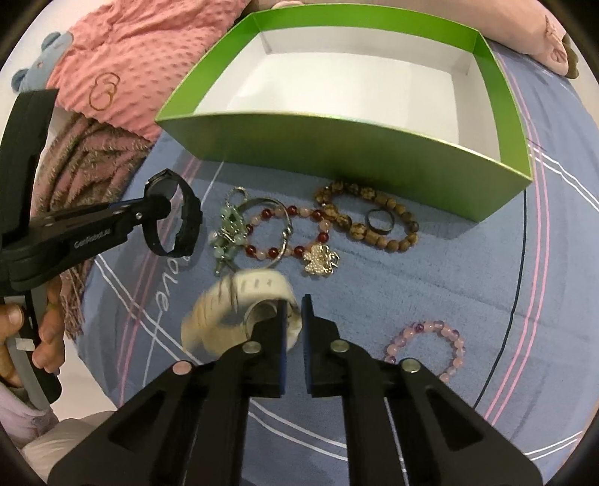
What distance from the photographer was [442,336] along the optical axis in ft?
0.421

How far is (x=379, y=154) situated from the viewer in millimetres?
120

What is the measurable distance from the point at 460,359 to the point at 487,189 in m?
0.116

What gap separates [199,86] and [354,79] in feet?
0.527

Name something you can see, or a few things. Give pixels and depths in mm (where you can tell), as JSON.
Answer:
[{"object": "red bead bracelet", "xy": [284, 235]}, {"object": "empty green box", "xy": [337, 149], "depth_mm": 131}, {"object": "pink bead bracelet", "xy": [427, 347]}, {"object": "cream watch", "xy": [239, 314]}, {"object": "silver bangle", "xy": [261, 209]}, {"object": "green bead charm", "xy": [228, 232], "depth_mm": 172}]

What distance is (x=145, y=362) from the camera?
182 mm

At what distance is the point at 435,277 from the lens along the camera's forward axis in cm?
13.9

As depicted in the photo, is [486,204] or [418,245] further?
[418,245]

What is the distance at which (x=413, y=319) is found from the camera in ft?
0.451

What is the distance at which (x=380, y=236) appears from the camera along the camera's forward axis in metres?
0.150

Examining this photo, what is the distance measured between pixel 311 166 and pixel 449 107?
0.160m

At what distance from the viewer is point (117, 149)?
22.1cm

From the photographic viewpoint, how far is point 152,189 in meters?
0.159

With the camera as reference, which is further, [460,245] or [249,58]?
[249,58]

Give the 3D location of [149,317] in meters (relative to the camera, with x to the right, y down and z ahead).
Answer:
(-0.148, 0.074, 0.191)

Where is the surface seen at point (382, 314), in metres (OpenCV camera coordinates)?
(0.058, 0.047, 0.144)

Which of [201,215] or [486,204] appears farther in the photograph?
[201,215]

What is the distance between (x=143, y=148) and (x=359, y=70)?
0.929ft
